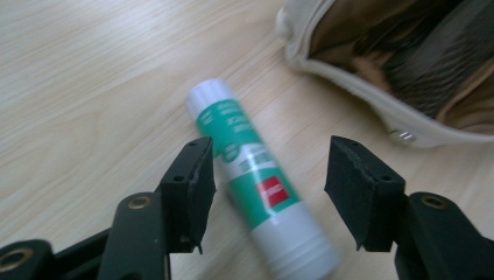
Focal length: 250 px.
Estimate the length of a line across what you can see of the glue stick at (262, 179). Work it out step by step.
Physical size ≈ 2.5 cm
Edges: (233, 198), (280, 168)
Size in the image = sqrt((280 - 233)^2 + (198 - 168)^2) = 56 px
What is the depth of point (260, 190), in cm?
10.6
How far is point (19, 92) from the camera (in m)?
0.15
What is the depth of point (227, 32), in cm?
18.0
